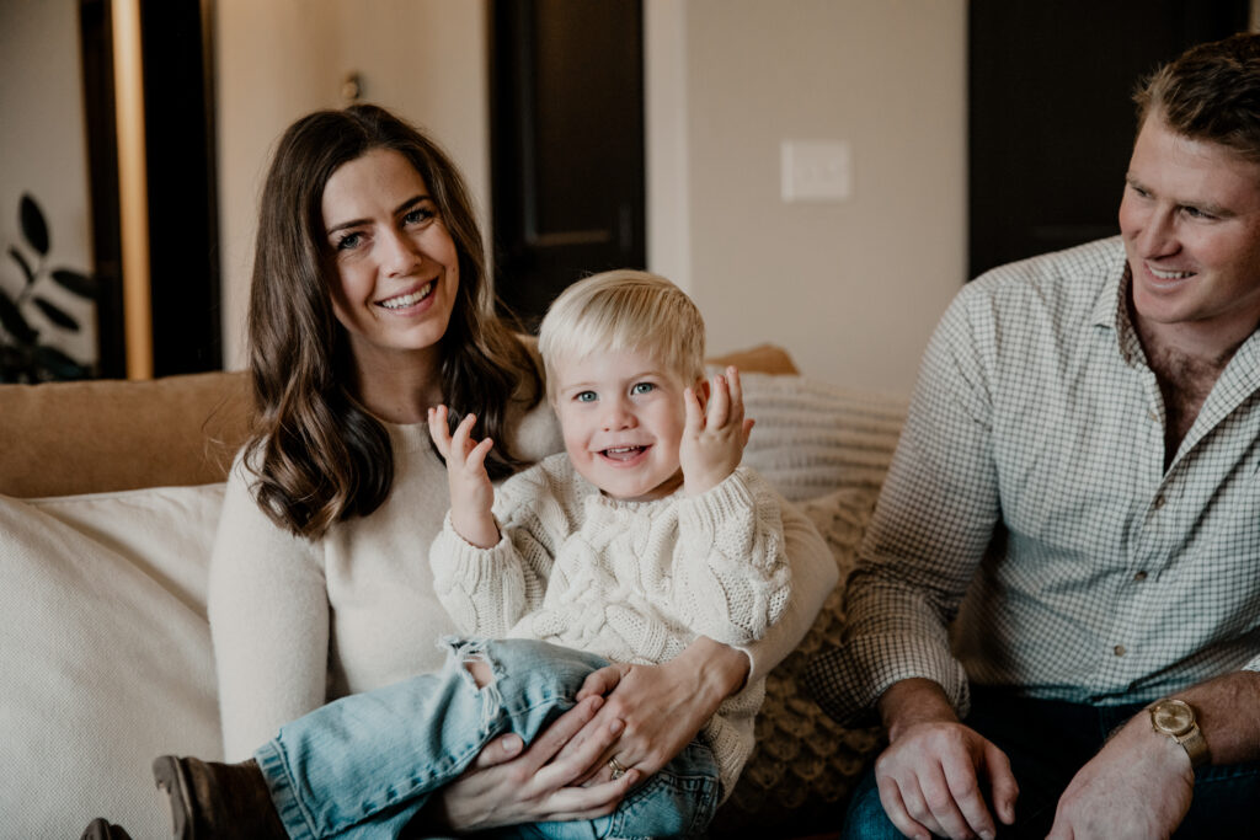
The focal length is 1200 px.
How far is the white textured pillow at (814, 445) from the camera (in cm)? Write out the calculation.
Opposite edges: (746, 413), (906, 413)
True size: about 27.3 cm
Apparent size = 906 - 746 = 160 px
Distance = focal length * true size / apparent size = 1200 * 27.3 / 160 = 204.8 cm
